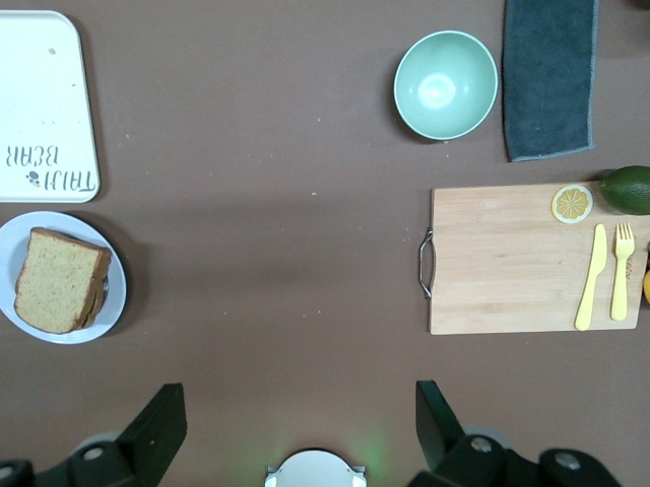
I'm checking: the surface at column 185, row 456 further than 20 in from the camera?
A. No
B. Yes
B

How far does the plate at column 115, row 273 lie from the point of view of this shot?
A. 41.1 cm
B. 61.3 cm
B

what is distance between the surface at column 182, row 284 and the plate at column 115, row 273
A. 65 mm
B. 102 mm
B

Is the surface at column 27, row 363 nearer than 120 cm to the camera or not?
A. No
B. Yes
B

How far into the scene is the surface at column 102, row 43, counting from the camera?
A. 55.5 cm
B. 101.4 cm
A

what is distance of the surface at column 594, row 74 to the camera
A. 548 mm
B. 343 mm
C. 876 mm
A

